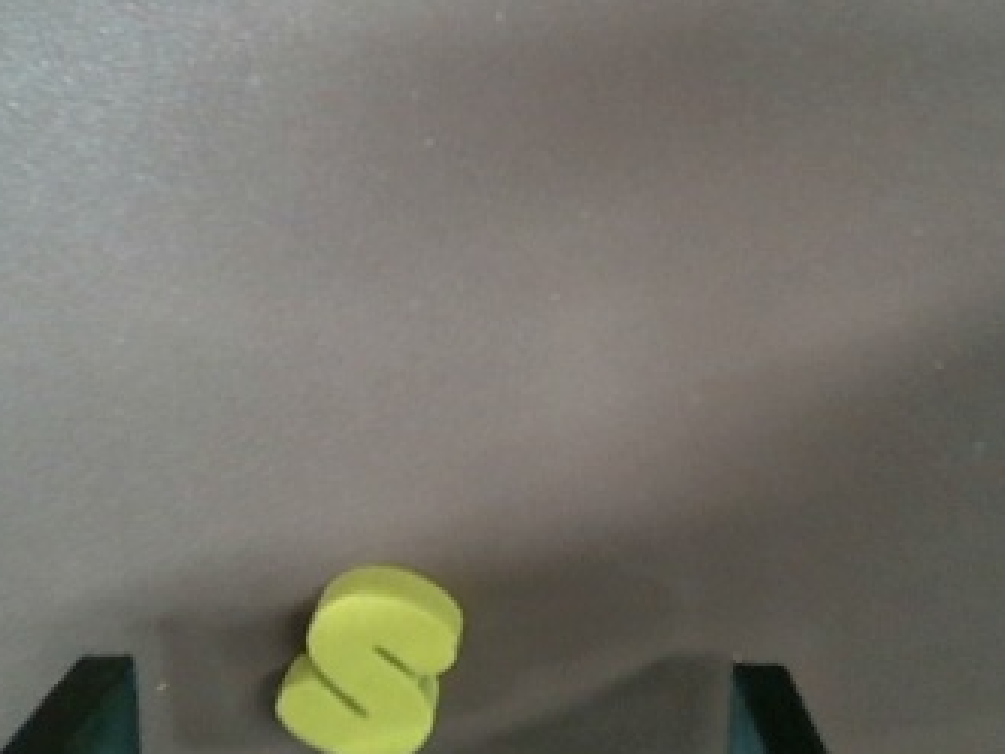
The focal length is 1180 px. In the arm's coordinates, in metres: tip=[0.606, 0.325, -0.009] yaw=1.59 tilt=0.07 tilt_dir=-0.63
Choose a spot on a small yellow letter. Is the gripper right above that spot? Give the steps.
Small yellow letter: at (361, 697)
Where the gripper would land: (442, 703)
Gap right in the picture ≈ -0.009 m
Gap up in the picture ≈ 0.008 m
Picture right, in the arm's axes = (cos(yaw), sin(yaw)) = (cos(1.59), sin(1.59)) = (-0.019, 1.000)
Picture up, in the arm's axes = (-sin(yaw), cos(yaw)) = (-1.000, -0.019)
Move = gap right * picture right + gap up * picture up = -0.009 * (-0.019, 1.000) + 0.008 * (-1.000, -0.019) = (-0.008, -0.009) m
Target = tip + move = (0.606, 0.325) + (-0.008, -0.009) = (0.598, 0.316) m
Distance to move = sqrt((-0.008)^2 + (-0.009)^2) = 0.012 m
Lined up (within 0.02 m)? 0.012 < 0.02, so yes
